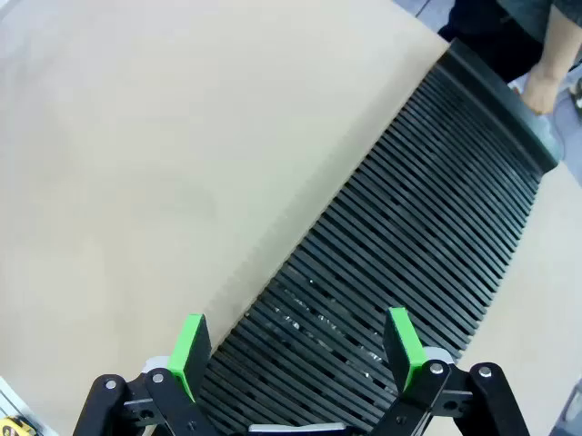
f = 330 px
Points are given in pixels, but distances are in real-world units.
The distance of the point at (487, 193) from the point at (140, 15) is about forty centimetres.
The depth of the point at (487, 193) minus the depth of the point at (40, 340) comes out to six centimetres.
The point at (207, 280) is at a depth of twenty-five centimetres.
